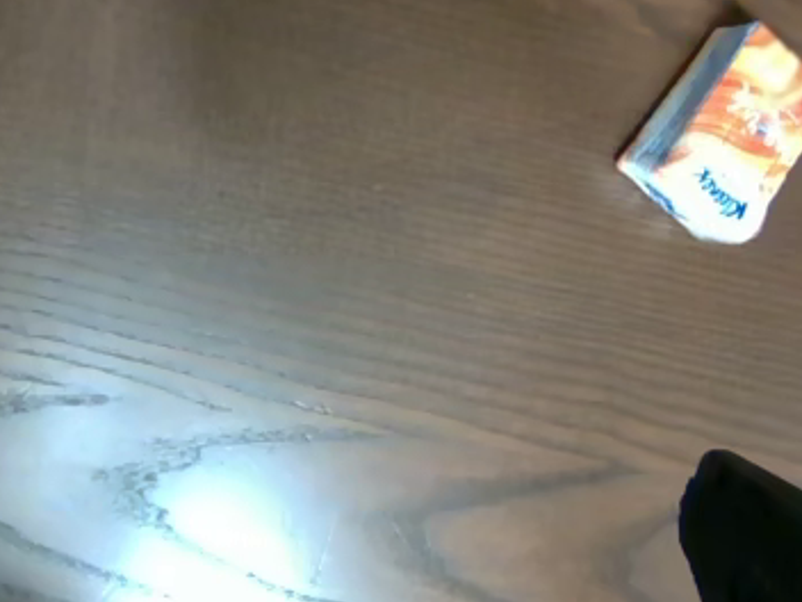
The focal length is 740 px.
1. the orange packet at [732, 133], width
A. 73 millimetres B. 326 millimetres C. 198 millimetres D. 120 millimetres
A.
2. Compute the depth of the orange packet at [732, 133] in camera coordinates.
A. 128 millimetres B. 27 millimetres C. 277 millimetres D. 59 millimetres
C.
